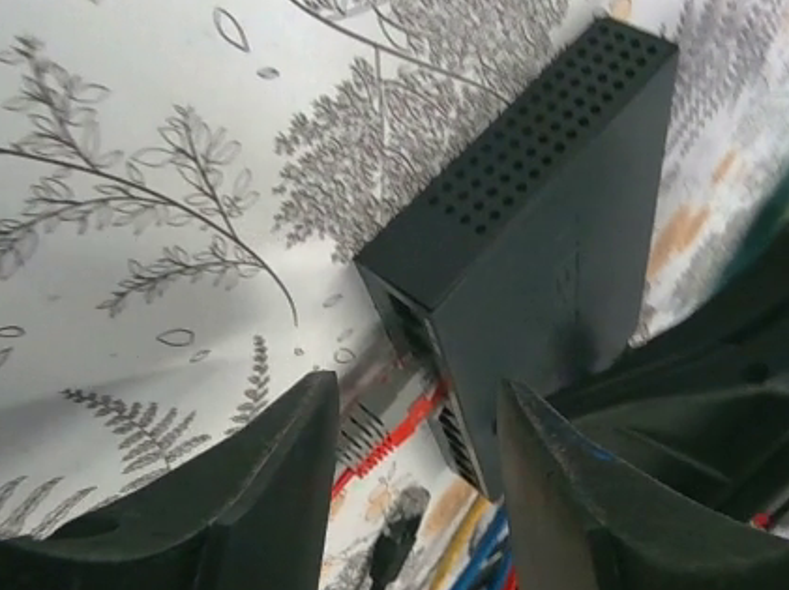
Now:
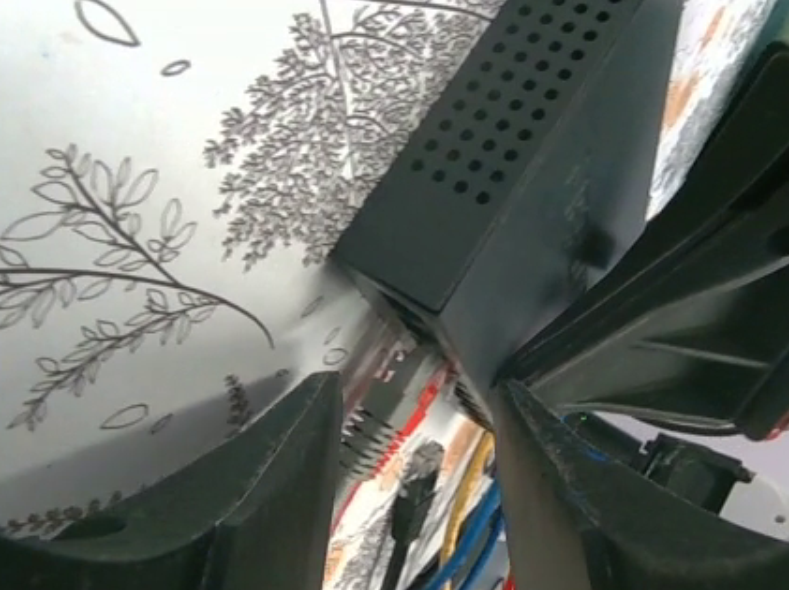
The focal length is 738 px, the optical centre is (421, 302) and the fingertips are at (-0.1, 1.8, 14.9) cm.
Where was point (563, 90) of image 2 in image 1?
[555, 159]
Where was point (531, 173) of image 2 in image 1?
[522, 217]
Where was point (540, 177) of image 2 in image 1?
[531, 220]
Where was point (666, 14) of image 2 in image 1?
[649, 119]
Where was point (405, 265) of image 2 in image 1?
[412, 271]
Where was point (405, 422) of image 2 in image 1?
[395, 426]
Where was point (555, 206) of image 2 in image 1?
[545, 256]
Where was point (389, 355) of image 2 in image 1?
[390, 369]
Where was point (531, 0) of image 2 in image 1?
[541, 92]
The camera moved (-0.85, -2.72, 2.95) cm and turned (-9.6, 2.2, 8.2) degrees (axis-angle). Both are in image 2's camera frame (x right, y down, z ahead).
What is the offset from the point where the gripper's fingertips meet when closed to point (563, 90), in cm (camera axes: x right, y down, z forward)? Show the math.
Match in image 1: (555, 159)
Lens distortion: small
With the camera's turn undone = (555, 159) rotated by (9.6, -2.2, -8.2) degrees = (500, 10)
Parallax in y = 10 - 90 = -80 px
Pixels from centre = 10 - 302 = -292 px
Depth = (focal length * move down - pixels from centre * move ahead) / parallax = (738 * (-2.72) - (-292) * 2.95) / (-80) = (-2007.36 - (-861.4)) / (-80) = -1145.96 / (-80) = 14.3 cm
Right of the camera = (x - centre x) * depth / focal length = (563 - 421) * 14.3 / 738 = 2.8 cm
Down from the camera = (y - centre y) * depth / focal length = (90 - 302) * 14.3 / 738 = -4.1 cm
From the fingertips = (right, down, depth) - fingertips = (2.8, -4.1, 14.3) - (-0.1, 1.8, 14.9) = (2.9, -5.9, -0.6) cm
Would closing now pinch that exact spot? no
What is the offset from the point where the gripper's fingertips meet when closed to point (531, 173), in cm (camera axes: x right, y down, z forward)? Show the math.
Match in image 1: (522, 217)
Lens distortion: small
With the camera's turn undone = (522, 217) rotated by (9.6, -2.2, -8.2) degrees = (474, 77)
Parallax in y = 77 - 173 = -96 px
Pixels from centre = 77 - 302 = -225 px
Depth = (focal length * move down - pixels from centre * move ahead) / parallax = (738 * (-2.72) - (-225) * 2.95) / (-96) = (-2007.36 - (-663.75)) / (-96) = -1343.61 / (-96) = 14.0 cm
Right of the camera = (x - centre x) * depth / focal length = (531 - 421) * 14.0 / 738 = 2.1 cm
Down from the camera = (y - centre y) * depth / focal length = (173 - 302) * 14.0 / 738 = -2.4 cm
From the fingertips = (right, down, depth) - fingertips = (2.1, -2.4, 14.0) - (-0.1, 1.8, 14.9) = (2.2, -4.2, -0.9) cm
Would closing now pinch that exact spot? no
